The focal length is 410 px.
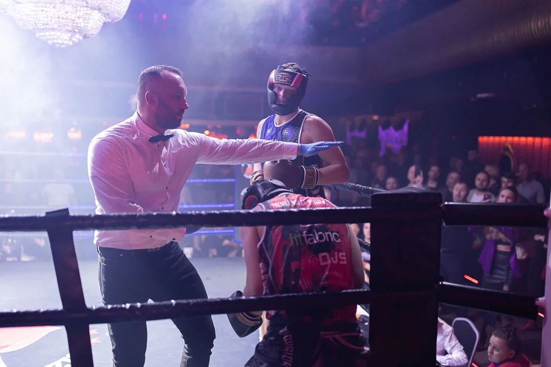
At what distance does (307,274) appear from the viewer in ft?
3.79

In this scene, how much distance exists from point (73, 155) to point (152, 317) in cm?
637

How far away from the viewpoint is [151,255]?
5.42ft

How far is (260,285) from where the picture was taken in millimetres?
1262

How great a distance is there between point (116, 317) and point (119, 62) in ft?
22.5

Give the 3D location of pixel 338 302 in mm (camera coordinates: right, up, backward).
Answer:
(146, -274, -958)

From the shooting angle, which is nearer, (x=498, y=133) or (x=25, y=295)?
(x=25, y=295)

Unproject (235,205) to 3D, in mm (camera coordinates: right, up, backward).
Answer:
(-679, -372, -7121)

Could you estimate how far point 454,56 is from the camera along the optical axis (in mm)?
5266

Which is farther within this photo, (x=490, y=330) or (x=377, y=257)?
(x=490, y=330)

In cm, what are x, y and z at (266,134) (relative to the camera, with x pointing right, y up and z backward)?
(-6, 30, -253)

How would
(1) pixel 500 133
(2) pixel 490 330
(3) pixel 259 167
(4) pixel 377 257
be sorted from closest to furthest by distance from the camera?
(4) pixel 377 257, (3) pixel 259 167, (2) pixel 490 330, (1) pixel 500 133

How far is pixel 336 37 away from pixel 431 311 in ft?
23.8

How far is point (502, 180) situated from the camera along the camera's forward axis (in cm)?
400

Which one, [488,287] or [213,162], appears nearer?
[213,162]

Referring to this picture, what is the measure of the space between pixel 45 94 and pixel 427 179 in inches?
238

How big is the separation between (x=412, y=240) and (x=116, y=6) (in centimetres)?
373

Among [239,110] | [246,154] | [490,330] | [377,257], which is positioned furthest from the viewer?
[239,110]

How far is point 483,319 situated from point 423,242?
2851 millimetres

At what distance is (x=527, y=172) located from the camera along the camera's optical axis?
14.7ft

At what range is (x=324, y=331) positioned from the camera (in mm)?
1114

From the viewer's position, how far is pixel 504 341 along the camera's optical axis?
2541 mm

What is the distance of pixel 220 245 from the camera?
6820 mm
